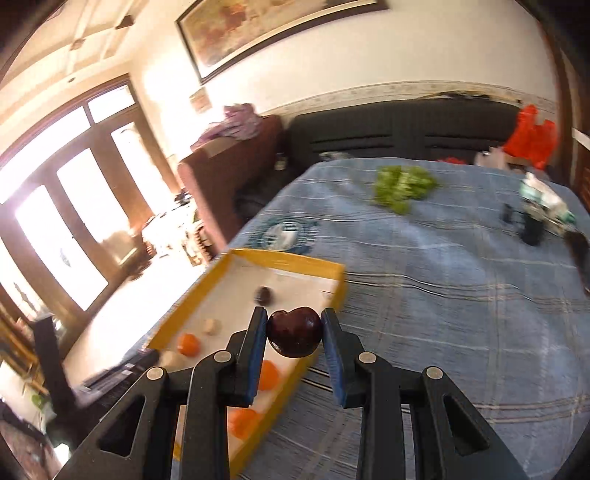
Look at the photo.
What's the depth to the spot at pixel [361, 83]?
A. 12 cm
B. 119 cm
C. 55 cm
D. 26 cm
B
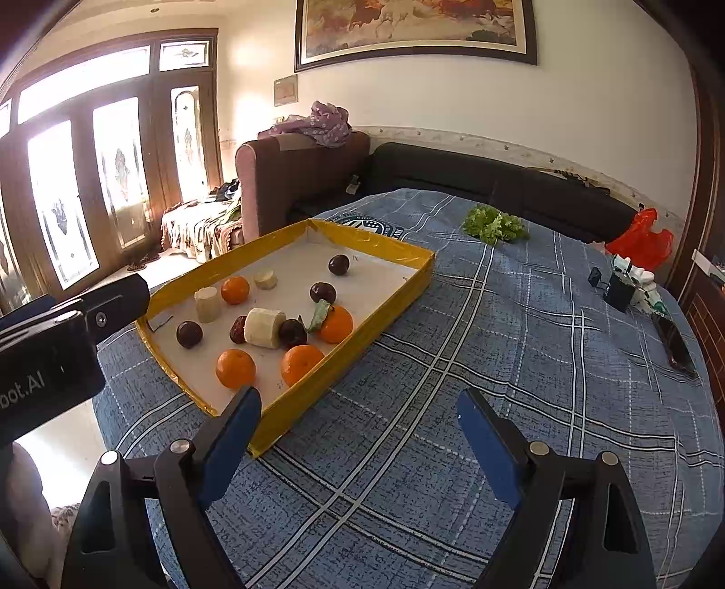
What's the depth to the spot at pixel [385, 190]?
A. 40 cm
B. 79 cm
C. 159 cm
C
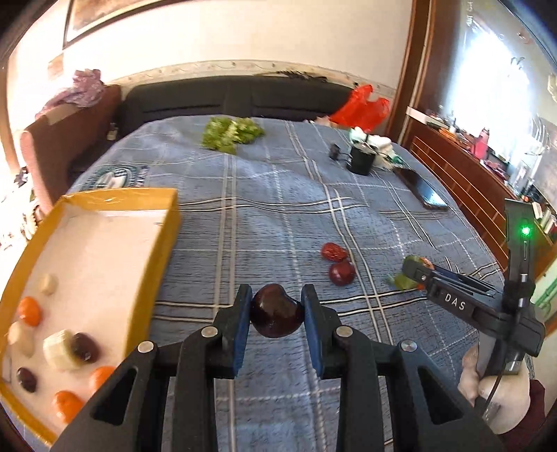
What's the depth to the spot at pixel [377, 305]?
A. 13 cm
B. 20 cm
C. 30 cm
B
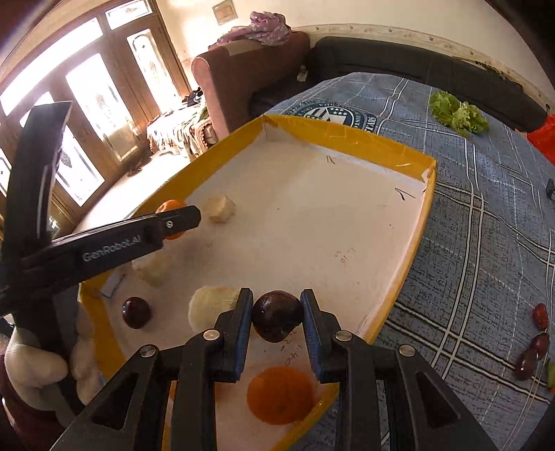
What's the depth to the spot at pixel [266, 213]?
A. 20 cm
B. 38 cm
A
